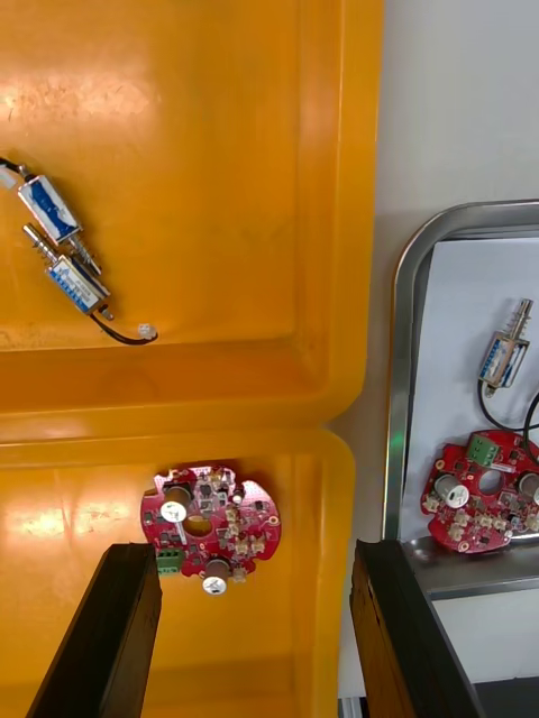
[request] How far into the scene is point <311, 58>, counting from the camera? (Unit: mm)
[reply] 195
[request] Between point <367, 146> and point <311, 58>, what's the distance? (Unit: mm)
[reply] 65
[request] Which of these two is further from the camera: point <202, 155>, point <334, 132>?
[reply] point <202, 155>
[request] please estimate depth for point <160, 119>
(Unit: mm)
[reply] 212
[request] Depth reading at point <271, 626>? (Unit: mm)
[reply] 332
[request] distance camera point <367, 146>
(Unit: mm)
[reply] 163
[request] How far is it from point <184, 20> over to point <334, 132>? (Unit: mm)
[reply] 100
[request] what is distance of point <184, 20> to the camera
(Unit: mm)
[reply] 200
